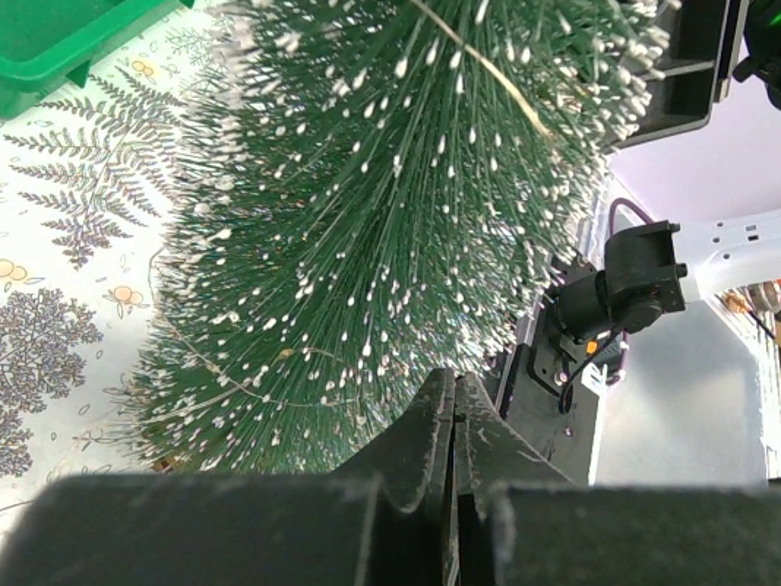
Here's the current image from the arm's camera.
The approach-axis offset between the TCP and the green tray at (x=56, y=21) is 30.9 cm.
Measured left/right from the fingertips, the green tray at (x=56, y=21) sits 27.0 cm left.
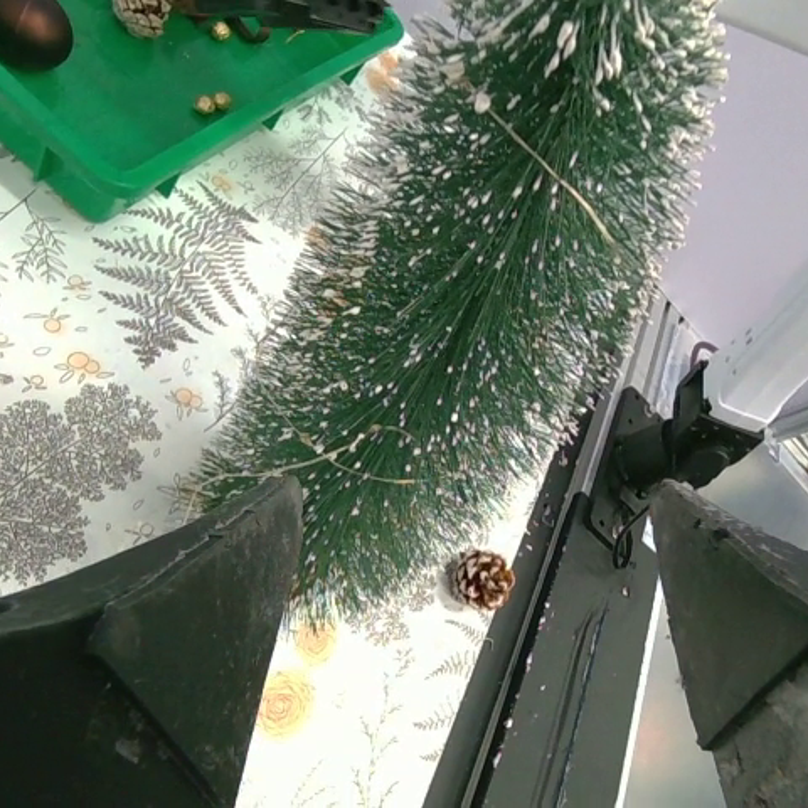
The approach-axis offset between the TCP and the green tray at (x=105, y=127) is 34.5 cm.
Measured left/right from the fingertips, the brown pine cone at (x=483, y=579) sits 0.4 cm right.
